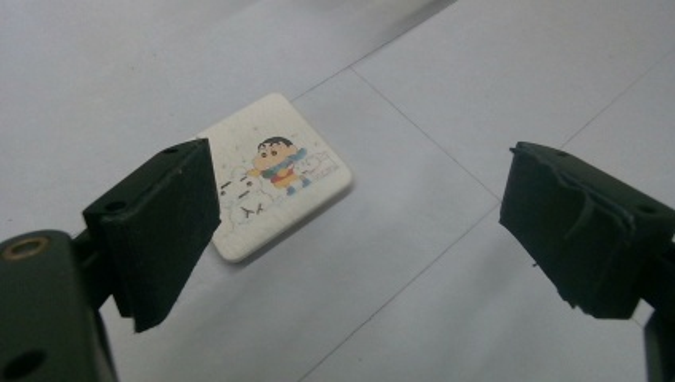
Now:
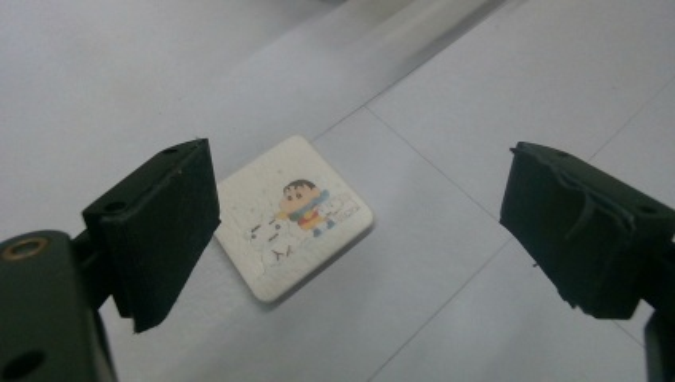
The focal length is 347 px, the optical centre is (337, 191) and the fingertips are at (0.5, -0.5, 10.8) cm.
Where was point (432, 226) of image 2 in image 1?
[414, 189]
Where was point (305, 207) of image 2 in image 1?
[279, 164]
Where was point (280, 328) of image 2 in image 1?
[247, 289]
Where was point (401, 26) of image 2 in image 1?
out of view
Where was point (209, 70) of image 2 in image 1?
[188, 27]
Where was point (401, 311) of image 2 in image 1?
[377, 274]
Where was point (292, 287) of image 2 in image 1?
[261, 246]
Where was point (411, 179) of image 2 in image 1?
[395, 141]
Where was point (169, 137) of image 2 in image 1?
[140, 93]
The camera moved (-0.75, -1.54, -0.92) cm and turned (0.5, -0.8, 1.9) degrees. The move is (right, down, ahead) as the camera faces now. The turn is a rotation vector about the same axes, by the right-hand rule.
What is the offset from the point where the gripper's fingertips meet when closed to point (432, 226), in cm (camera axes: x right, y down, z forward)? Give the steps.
In image 1: (414, 189)
Lens distortion: small
With the camera's turn undone = (414, 189) rotated by (-0.5, 0.8, -1.9) degrees = (419, 189)
Shift in y = 189 - 226 = -37 px
Pixels from centre = 189 - 191 = -2 px
Depth = (focal length × move down - pixels from centre × move ahead) / shift = (347 × (-1.54) - (-2) × (-0.92)) / (-37) = (-534.38 - 1.84) / (-37) = -536.22 / (-37) = 14.5 cm
Right of the camera = (x - centre x) × depth / focal length = (432 - 337) × 14.5 / 347 = 4.0 cm
Down from the camera = (y - centre y) × depth / focal length = (226 - 191) × 14.5 / 347 = 1.5 cm
Offset = (right, down, depth) - fingertips = (4.0, 1.5, 14.5) - (0.5, -0.5, 10.8) = (3.5, 2.0, 3.7) cm
If I closed now, would that point be between the fingertips? no
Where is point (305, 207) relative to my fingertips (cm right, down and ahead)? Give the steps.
In image 1: (279, 164)
Lens distortion: small
With the camera's turn undone = (279, 164) rotated by (-0.5, 0.8, -1.9) degrees = (283, 169)
Shift in y = 169 - 207 = -38 px
Pixels from centre = 169 - 191 = -22 px
Depth = (focal length × move down - pixels from centre × move ahead) / shift = (347 × (-1.54) - (-22) × (-0.92)) / (-38) = (-534.38 - 20.24) / (-38) = -554.62 / (-38) = 14.6 cm
Right of the camera = (x - centre x) × depth / focal length = (305 - 337) × 14.6 / 347 = -1.3 cm
Down from the camera = (y - centre y) × depth / focal length = (207 - 191) × 14.6 / 347 = 0.7 cm
Offset = (right, down, depth) - fingertips = (-1.3, 0.7, 14.6) - (0.5, -0.5, 10.8) = (-1.8, 1.2, 3.8) cm
If I closed now, would that point be between the fingertips? no
